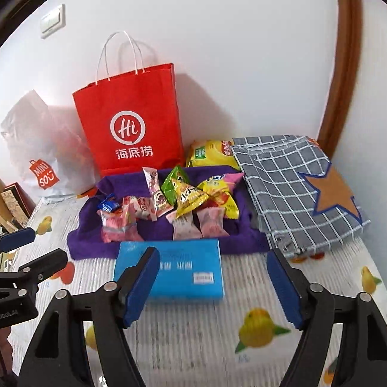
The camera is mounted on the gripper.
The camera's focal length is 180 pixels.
<question>What's nearer the camera in this picture, the blue box @ (180, 268) or the snacks @ (180, 200)?</question>
<answer>the blue box</answer>
<question>Let me check the distance from pixel (256, 135) to the snacks @ (180, 200).</question>
<answer>33.1 cm</answer>
<question>How far away from the viewer does the grey checked cloth bag @ (287, 190) sit?</question>
<answer>36.1 cm</answer>
<question>What is the depth value of the purple towel @ (157, 232)?</question>
<answer>34.1 cm</answer>
<question>Please compare the red paper bag @ (129, 119) and the yellow chip bag @ (210, 153) and say which is nearer to the camera.</question>
<answer>the red paper bag</answer>
<question>Which of pixel (256, 135) and pixel (298, 262) is at the front, depth-wise?</question>
<answer>pixel (298, 262)</answer>
